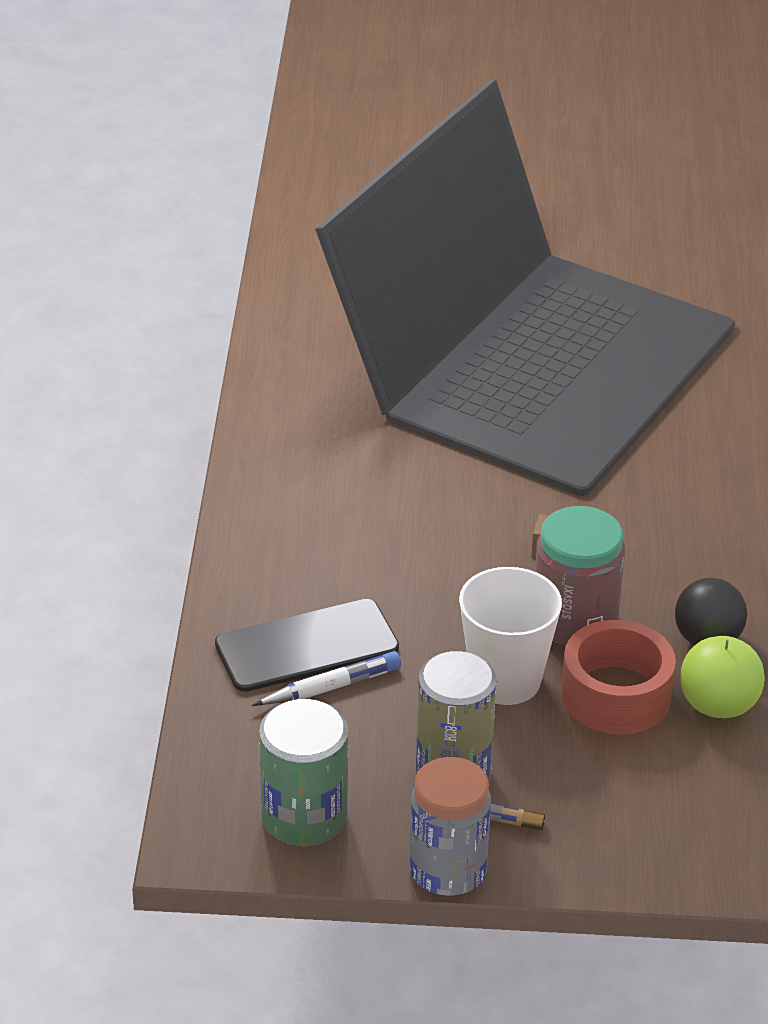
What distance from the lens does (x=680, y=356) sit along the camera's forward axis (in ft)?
8.755

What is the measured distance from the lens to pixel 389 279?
8.465 ft

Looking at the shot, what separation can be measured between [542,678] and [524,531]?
20.9cm

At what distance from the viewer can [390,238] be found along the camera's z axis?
258.0cm

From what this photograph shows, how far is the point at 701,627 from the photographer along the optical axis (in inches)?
90.29

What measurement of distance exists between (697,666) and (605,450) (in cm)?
37.5

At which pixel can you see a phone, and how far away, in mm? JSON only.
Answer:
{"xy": [305, 644], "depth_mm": 2319}

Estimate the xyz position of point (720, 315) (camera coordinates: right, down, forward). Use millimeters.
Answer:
(366, -214, 2728)

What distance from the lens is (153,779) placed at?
219.5cm

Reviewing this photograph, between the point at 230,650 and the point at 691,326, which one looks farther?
the point at 691,326

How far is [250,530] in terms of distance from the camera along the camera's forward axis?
2.456 m

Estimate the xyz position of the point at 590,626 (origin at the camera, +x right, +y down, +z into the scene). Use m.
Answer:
(0.188, 0.104, 2.285)

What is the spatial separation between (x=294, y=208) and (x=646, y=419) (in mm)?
554

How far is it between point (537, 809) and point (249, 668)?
305 mm

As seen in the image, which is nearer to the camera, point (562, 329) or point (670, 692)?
point (670, 692)

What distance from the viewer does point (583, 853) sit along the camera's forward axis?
7.004 feet

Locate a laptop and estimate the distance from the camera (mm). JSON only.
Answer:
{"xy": [502, 312], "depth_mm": 2726}

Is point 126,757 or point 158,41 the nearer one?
point 126,757

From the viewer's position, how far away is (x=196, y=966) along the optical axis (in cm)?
293.0
